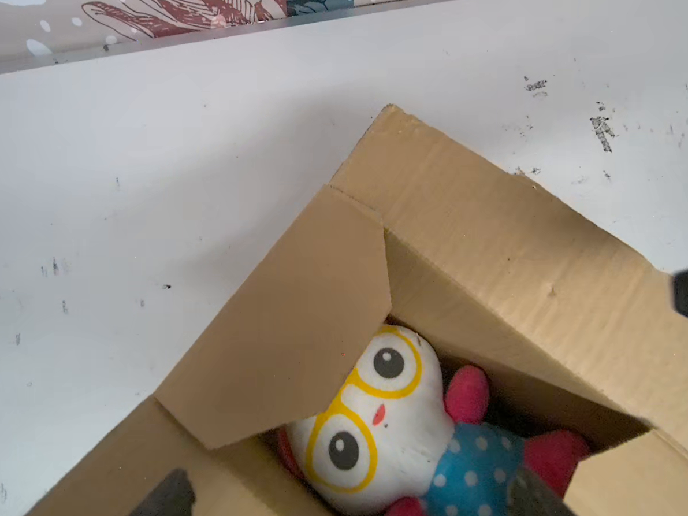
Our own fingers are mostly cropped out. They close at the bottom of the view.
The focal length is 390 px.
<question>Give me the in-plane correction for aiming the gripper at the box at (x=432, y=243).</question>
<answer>Needs 4.7 cm right and 0.5 cm up to point at the box.</answer>
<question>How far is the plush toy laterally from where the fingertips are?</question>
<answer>Approximately 3.6 cm right.</answer>
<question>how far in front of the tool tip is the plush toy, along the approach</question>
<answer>About 10.4 cm.</answer>
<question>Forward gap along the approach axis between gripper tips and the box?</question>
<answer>Around 12.4 cm forward.</answer>
